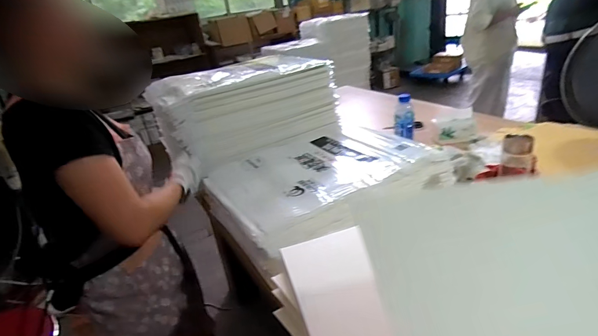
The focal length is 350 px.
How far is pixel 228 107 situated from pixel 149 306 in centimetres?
64.5

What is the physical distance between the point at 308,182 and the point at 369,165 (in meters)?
0.19

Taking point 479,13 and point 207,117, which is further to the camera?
point 479,13

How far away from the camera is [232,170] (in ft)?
3.72

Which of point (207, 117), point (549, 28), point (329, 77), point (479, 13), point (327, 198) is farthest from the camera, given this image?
point (479, 13)

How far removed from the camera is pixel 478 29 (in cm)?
236.4

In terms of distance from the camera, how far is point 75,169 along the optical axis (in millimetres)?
585

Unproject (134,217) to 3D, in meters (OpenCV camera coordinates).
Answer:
(-0.317, 0.095, 0.677)

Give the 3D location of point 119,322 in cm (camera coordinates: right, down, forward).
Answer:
(-41.4, 35.7, 81.2)

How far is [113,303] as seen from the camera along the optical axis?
790 millimetres

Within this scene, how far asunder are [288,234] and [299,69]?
0.70 metres

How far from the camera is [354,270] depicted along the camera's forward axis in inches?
25.43

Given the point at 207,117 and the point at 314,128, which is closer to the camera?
the point at 207,117

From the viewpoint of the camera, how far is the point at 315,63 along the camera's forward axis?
1294 millimetres

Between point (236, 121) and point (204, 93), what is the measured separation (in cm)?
16.0

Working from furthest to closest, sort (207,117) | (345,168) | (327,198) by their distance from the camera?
(207,117), (345,168), (327,198)

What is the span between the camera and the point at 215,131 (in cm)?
117.5

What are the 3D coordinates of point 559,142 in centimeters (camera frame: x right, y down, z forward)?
(92.6, -9.0, 125.1)

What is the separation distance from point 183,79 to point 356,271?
39.48 inches

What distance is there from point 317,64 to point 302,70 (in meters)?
0.06

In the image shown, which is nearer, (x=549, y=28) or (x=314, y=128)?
(x=314, y=128)

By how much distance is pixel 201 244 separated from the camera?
1817mm

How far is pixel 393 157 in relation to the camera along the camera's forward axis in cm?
103.5
